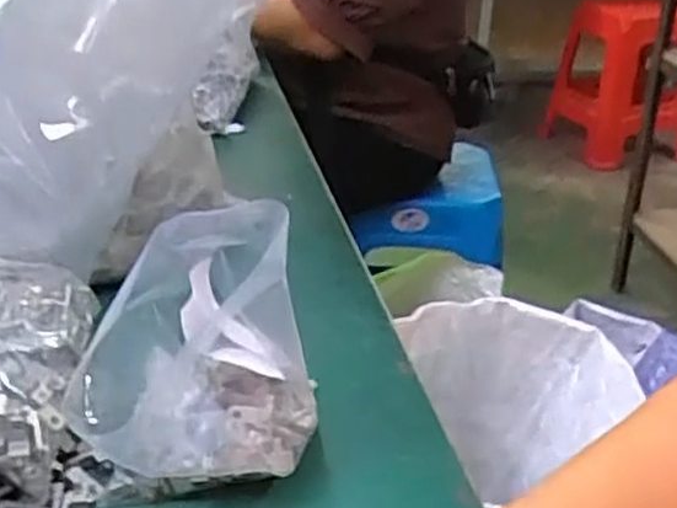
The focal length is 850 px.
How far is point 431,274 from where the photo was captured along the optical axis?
2.728ft

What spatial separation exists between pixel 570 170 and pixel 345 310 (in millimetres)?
1747

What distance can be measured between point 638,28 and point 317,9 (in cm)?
126.0

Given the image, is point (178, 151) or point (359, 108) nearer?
point (178, 151)

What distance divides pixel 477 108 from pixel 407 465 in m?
0.850

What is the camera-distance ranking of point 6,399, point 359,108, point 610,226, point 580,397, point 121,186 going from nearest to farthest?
point 6,399 < point 121,186 < point 580,397 < point 359,108 < point 610,226

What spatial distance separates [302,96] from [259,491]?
2.861ft

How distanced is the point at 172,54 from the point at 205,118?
364mm

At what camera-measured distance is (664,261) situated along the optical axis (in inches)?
70.51

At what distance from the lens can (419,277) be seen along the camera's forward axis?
836 millimetres

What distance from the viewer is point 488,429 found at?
0.800 m

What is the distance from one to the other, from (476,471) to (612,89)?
1.567 meters

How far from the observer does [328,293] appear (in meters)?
0.608

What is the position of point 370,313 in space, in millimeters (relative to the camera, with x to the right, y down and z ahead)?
(22, 41, 582)

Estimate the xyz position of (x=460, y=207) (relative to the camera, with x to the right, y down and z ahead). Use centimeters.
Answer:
(18.6, -7.1, 128.9)

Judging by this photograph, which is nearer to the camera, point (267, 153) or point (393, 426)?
point (393, 426)

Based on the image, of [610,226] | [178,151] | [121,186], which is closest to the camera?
[121,186]

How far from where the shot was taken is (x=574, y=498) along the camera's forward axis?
1.054 ft

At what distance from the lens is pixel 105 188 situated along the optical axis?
1.693 ft

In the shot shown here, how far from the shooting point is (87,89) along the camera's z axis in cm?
48.1

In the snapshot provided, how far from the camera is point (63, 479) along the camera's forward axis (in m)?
0.428

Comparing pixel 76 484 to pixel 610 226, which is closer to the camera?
pixel 76 484

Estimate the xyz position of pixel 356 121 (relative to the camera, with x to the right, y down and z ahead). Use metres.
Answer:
(0.027, -0.188, 1.201)
